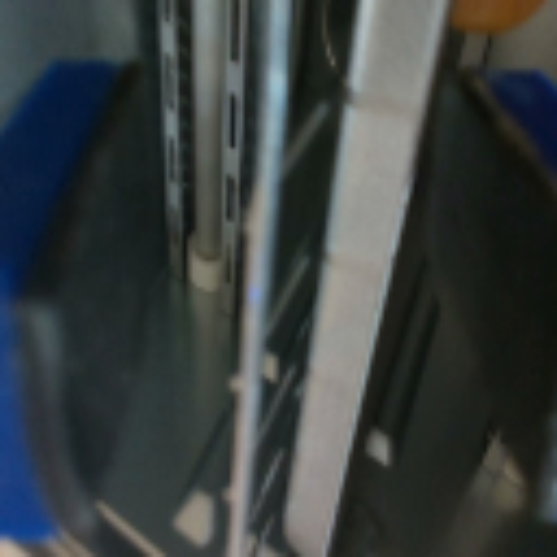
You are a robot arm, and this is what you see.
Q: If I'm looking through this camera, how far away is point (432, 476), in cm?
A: roughly 20.7 cm
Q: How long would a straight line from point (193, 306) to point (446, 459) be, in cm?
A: roughly 10.9 cm
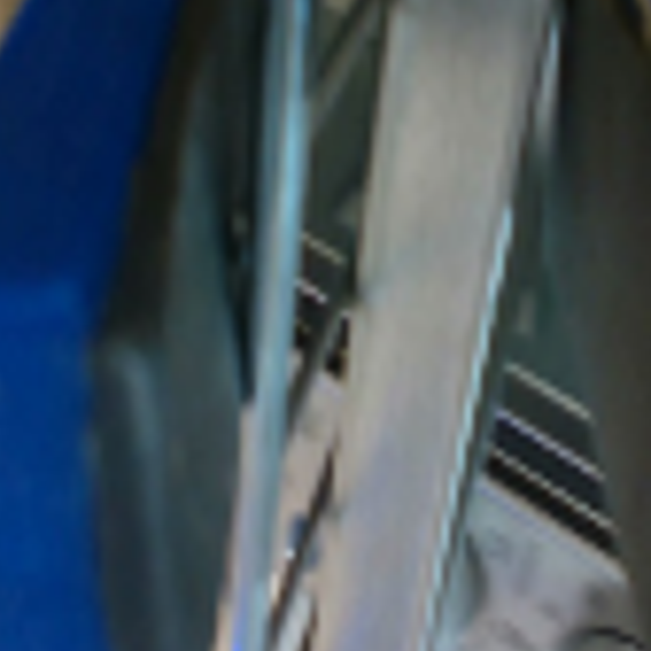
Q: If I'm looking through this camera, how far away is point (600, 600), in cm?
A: roughly 25.6 cm
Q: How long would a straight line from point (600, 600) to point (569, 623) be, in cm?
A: roughly 1.1 cm
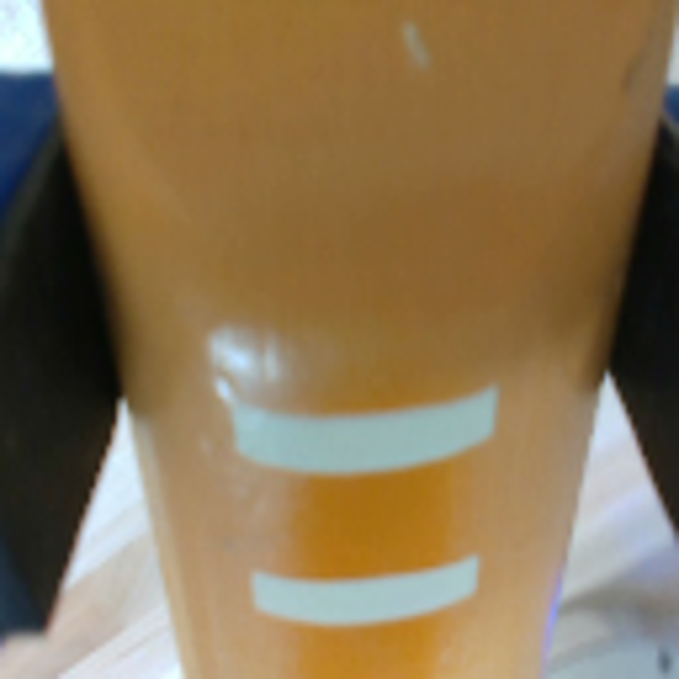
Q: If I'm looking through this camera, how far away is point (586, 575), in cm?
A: roughly 35.3 cm
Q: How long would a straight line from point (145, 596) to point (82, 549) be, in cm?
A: roughly 3.7 cm
